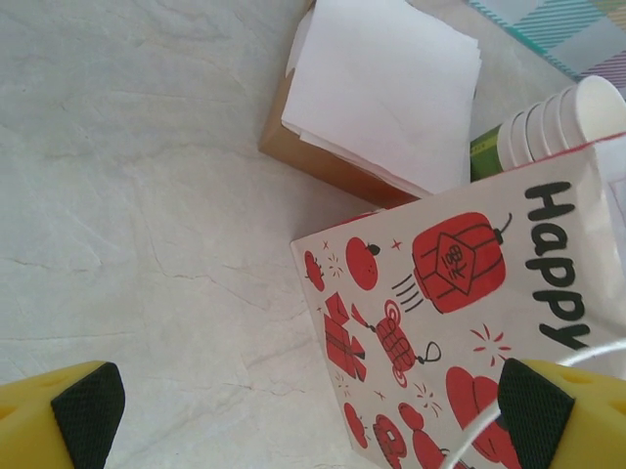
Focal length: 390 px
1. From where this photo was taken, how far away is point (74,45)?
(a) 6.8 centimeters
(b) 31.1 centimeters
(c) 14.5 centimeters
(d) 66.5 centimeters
(b)
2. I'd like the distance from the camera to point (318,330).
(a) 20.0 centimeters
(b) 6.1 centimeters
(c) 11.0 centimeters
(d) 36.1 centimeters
(d)
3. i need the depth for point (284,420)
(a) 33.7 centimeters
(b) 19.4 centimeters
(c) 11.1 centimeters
(a)
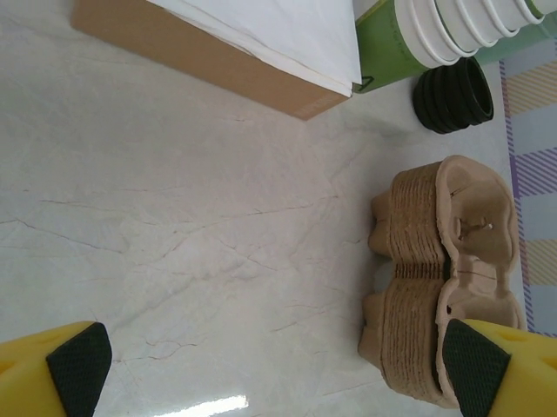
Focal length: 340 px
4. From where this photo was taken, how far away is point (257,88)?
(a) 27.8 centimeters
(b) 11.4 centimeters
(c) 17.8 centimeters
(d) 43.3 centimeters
(a)
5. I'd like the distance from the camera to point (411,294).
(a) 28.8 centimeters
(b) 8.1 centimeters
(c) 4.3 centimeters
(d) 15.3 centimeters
(a)
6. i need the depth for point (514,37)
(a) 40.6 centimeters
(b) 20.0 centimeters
(a)
